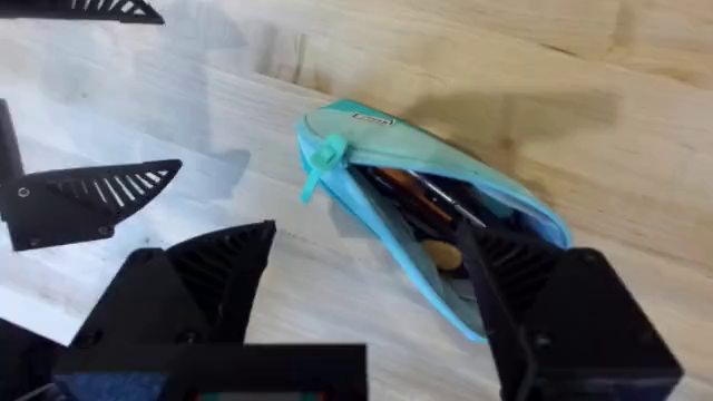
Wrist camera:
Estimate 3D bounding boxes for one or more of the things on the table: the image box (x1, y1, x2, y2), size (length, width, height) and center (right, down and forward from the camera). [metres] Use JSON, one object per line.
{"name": "light blue pencil case", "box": [296, 99, 572, 341], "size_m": [0.199, 0.101, 0.104], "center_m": [0.046, -0.009, 0.317]}

